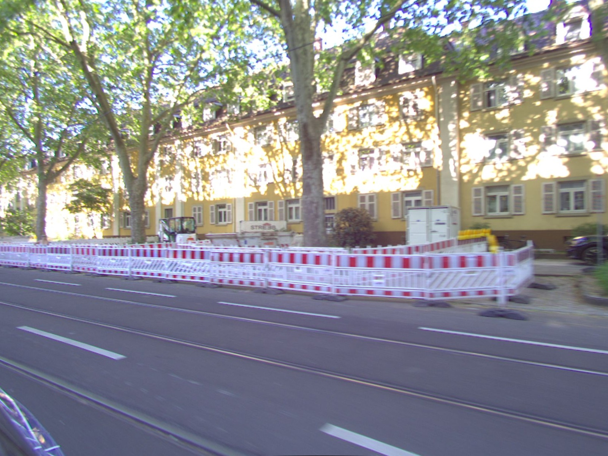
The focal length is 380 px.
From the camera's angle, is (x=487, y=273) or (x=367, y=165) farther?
(x=367, y=165)

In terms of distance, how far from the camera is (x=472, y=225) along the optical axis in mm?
21159

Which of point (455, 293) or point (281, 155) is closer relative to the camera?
point (455, 293)

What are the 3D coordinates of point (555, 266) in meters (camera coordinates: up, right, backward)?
(-1.41, 9.39, -13.70)

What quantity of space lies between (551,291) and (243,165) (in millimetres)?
25054

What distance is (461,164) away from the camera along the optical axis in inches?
846

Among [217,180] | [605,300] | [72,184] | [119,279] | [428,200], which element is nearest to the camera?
[605,300]

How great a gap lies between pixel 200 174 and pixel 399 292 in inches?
1080

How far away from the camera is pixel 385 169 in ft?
77.6

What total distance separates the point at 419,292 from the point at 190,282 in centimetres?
674

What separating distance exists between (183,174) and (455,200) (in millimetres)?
24273

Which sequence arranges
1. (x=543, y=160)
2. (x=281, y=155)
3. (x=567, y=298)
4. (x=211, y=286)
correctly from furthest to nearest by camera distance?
(x=281, y=155), (x=543, y=160), (x=211, y=286), (x=567, y=298)

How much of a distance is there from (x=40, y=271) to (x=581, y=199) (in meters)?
26.8

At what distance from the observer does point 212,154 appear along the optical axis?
3282 centimetres

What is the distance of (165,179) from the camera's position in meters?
36.4

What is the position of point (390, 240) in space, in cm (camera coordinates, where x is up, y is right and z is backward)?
(-75, 540, -2346)

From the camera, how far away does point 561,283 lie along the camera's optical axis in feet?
33.8

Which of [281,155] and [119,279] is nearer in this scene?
[119,279]

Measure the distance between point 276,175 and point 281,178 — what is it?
500 millimetres

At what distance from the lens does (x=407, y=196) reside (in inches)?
918

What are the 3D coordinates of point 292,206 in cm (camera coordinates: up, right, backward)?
(160, -85, -2853)

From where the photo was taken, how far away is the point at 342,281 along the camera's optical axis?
1042 cm

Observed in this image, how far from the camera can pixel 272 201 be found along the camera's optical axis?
2904 cm
